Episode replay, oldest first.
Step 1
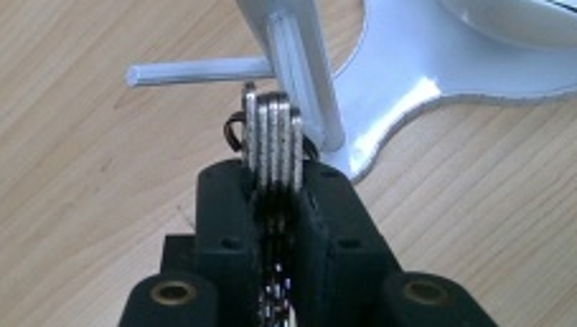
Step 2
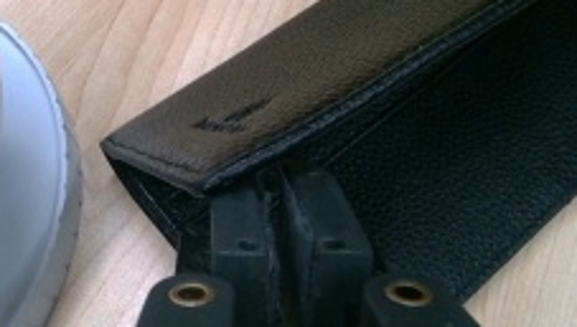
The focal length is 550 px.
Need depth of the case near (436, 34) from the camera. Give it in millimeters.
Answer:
103 mm
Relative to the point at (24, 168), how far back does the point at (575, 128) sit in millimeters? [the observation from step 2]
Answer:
34 mm
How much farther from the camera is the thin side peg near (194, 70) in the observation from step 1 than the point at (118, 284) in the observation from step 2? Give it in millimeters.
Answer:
26 mm
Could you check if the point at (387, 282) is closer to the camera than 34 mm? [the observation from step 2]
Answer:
no
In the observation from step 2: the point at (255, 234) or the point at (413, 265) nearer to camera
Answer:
the point at (255, 234)
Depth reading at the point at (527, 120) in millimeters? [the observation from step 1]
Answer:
317 mm
